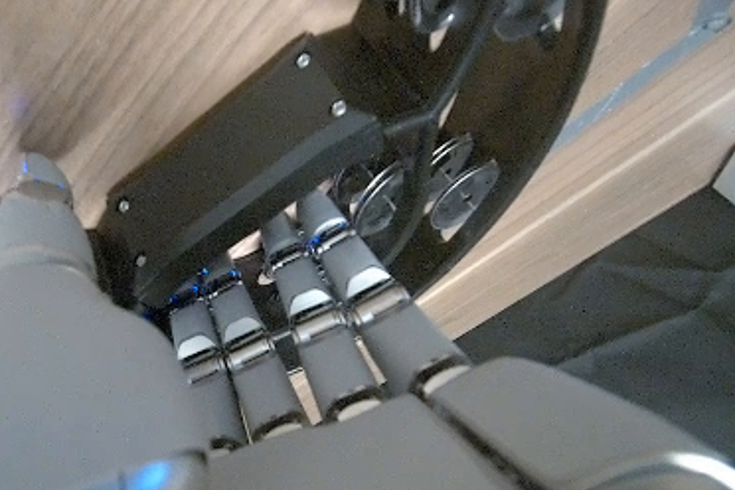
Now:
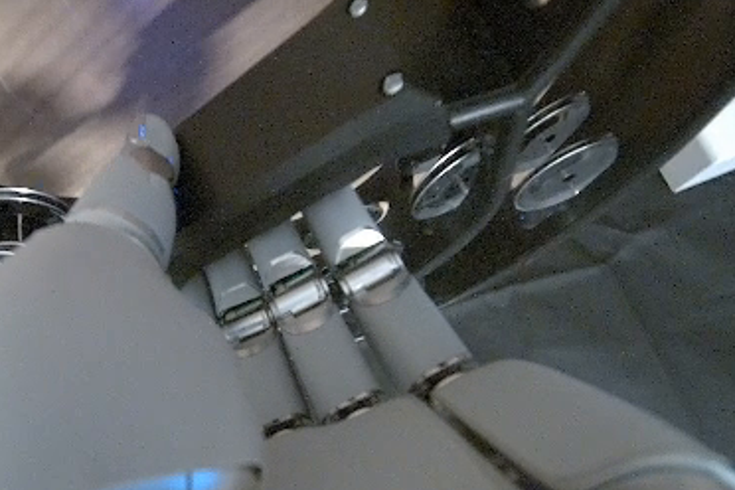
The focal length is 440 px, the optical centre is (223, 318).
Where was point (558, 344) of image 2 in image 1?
[666, 405]
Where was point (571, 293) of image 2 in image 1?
[666, 345]
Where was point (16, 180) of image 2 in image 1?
hidden
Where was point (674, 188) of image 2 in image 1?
out of view
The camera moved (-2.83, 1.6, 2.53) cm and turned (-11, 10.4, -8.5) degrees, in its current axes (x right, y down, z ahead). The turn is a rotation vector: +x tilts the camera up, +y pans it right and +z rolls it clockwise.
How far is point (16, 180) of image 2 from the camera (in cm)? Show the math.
Same point in image 1: hidden, so can't triangulate
Depth ≈ 20.1 cm
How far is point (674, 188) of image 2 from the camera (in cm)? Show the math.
Same point in image 1: out of view, so can't triangulate
Depth ≈ 39.9 cm
